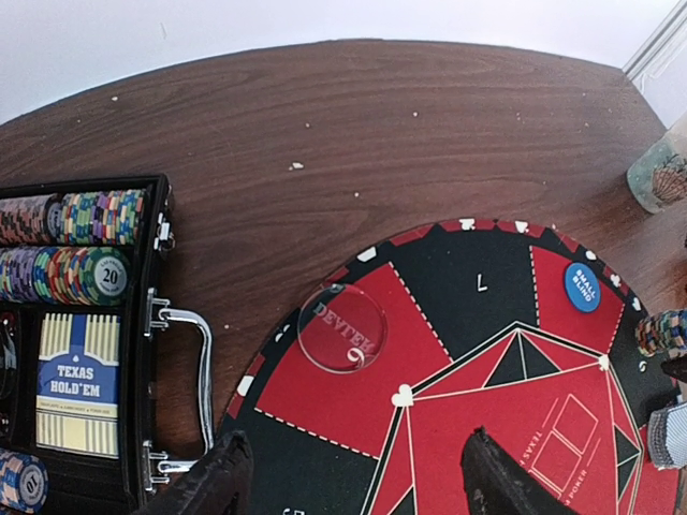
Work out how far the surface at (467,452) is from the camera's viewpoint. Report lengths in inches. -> 3.6
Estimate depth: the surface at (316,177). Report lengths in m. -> 0.288
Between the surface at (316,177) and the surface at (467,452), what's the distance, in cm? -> 24.3
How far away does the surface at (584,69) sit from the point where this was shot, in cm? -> 48.9
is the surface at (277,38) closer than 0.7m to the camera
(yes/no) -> yes
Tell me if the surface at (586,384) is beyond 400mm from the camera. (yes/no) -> no
